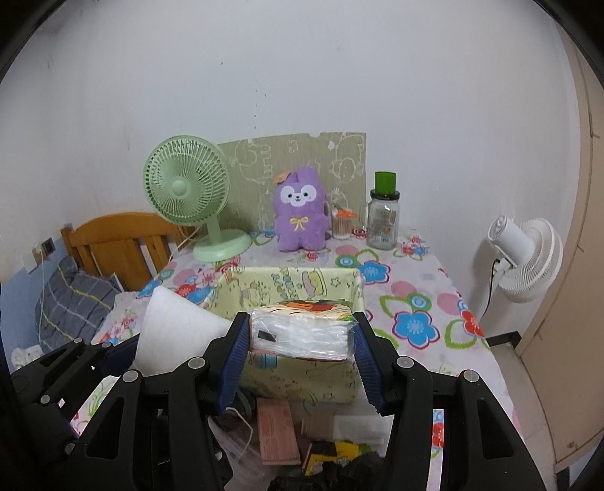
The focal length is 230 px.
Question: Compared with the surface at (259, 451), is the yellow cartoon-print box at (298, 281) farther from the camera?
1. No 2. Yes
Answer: 2

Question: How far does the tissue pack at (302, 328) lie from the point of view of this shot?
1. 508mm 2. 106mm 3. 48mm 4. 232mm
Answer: 2

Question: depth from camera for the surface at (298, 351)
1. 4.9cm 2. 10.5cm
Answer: 2

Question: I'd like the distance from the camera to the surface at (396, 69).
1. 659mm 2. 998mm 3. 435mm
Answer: 3

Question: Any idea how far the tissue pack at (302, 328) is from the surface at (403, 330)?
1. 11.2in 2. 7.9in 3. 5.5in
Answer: 1

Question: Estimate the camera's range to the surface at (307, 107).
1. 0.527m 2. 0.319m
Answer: 1

